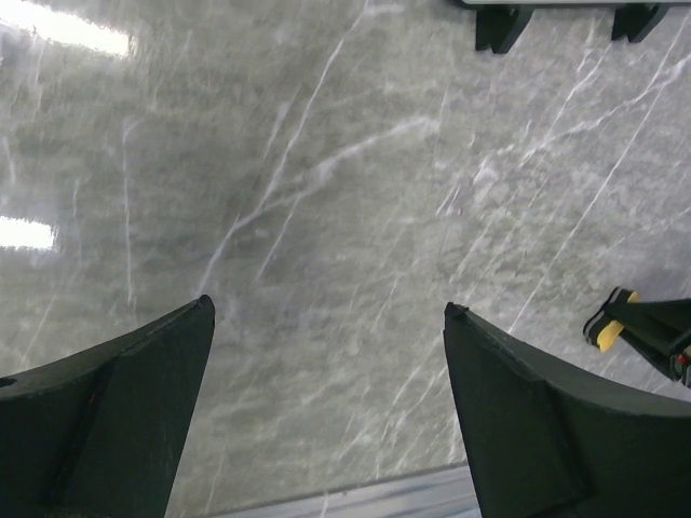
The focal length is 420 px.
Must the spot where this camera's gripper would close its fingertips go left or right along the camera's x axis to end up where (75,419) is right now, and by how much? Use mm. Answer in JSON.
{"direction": "left", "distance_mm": 40}

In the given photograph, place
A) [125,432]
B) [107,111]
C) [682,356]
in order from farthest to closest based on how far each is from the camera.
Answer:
[682,356]
[107,111]
[125,432]

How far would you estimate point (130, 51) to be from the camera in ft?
0.654

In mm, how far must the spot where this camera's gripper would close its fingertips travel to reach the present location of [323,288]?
144

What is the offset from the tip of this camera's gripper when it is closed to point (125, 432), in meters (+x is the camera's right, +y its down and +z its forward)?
(-0.041, 0.019, -0.060)

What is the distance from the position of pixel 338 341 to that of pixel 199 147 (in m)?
0.166

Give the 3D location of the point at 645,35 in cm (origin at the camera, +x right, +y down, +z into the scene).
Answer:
(24.2, -18.2, 33.6)

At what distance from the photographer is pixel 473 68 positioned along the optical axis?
29.3 cm

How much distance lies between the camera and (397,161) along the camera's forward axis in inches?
11.34

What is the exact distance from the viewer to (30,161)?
0.195m

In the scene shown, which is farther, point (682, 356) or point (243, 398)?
point (682, 356)

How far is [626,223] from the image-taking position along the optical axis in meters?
0.446

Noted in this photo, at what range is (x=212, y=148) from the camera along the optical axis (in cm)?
23.1

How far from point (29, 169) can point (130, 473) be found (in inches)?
6.72

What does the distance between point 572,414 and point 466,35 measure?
282mm

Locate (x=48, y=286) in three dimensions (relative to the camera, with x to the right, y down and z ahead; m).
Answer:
(-0.152, 0.013, 0.215)

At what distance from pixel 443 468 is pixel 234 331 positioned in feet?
0.945

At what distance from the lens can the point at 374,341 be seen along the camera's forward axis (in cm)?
33.1

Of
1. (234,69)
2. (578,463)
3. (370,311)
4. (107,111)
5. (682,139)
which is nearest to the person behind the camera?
(578,463)

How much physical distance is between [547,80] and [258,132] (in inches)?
9.32

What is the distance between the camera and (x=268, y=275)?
0.888 ft

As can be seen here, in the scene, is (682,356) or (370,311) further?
(682,356)

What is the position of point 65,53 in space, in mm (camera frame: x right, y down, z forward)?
(-126, -94, 189)

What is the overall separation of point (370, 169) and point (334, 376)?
0.157m

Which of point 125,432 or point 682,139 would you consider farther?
point 682,139

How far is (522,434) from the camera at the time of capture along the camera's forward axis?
0.086 meters

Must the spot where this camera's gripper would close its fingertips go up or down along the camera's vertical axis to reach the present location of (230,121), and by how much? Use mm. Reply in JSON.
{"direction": "up", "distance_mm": 95}
